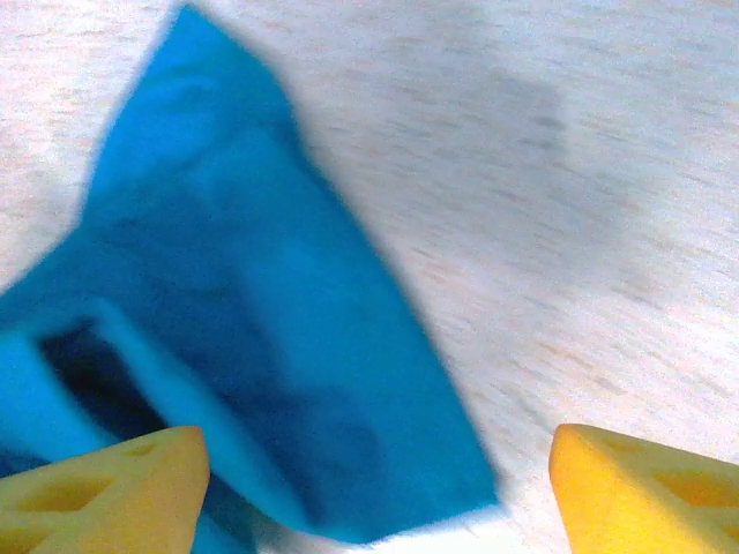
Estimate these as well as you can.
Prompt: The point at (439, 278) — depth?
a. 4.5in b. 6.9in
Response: b. 6.9in

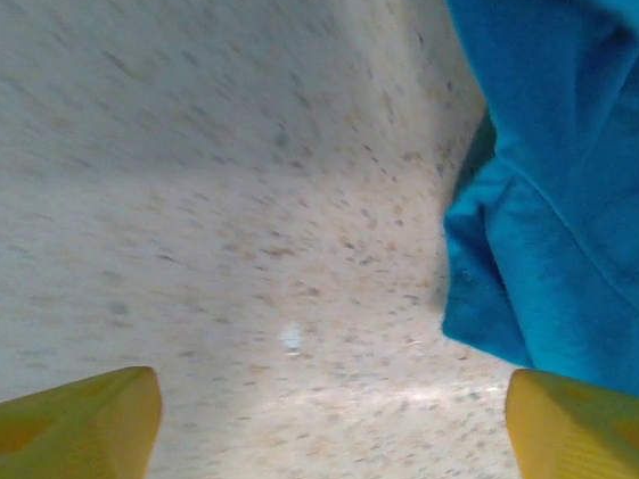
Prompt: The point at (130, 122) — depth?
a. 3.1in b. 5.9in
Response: b. 5.9in

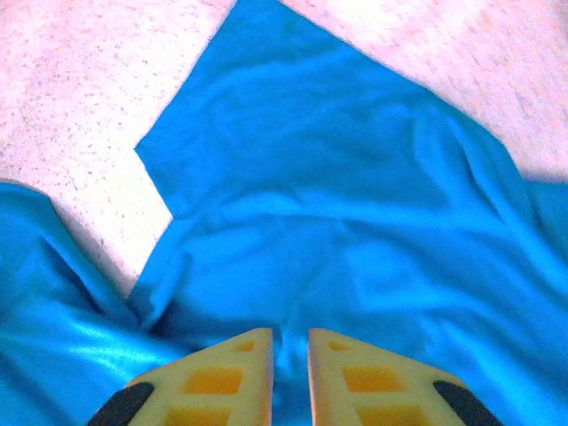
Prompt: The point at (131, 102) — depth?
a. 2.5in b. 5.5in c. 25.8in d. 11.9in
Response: d. 11.9in

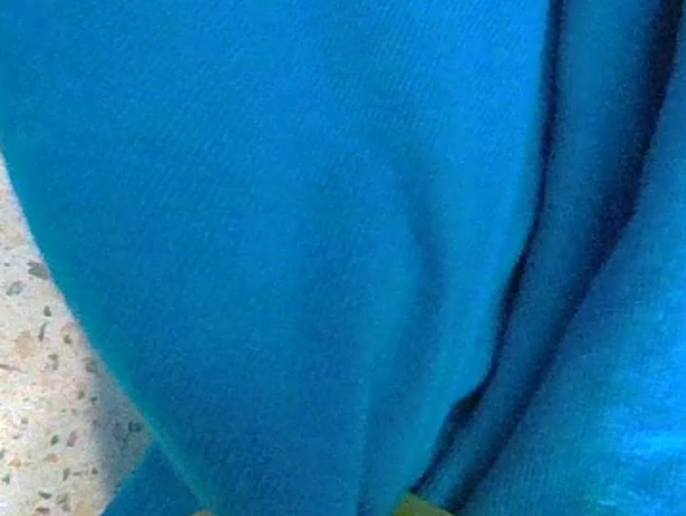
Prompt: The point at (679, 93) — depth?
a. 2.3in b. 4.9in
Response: b. 4.9in

